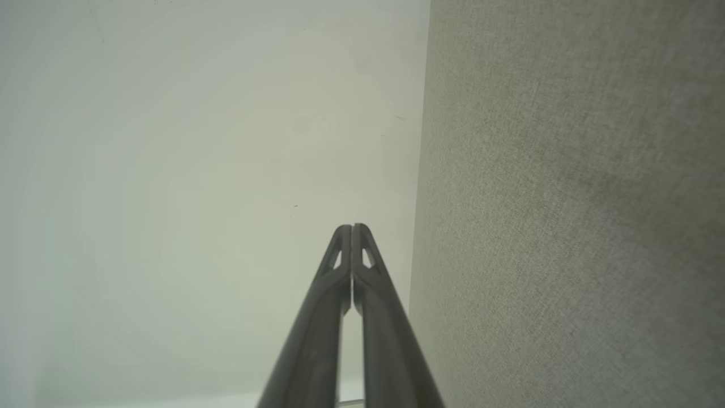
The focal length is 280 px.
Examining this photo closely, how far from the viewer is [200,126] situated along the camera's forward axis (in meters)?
0.368

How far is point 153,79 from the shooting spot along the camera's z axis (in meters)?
0.339

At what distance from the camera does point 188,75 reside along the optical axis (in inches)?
13.66

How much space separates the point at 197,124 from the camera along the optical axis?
367 mm

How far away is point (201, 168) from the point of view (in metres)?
0.382

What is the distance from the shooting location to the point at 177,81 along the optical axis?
0.345m

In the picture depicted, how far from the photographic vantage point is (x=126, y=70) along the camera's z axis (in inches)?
12.99

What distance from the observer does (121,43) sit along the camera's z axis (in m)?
0.321

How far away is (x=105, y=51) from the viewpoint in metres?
0.321
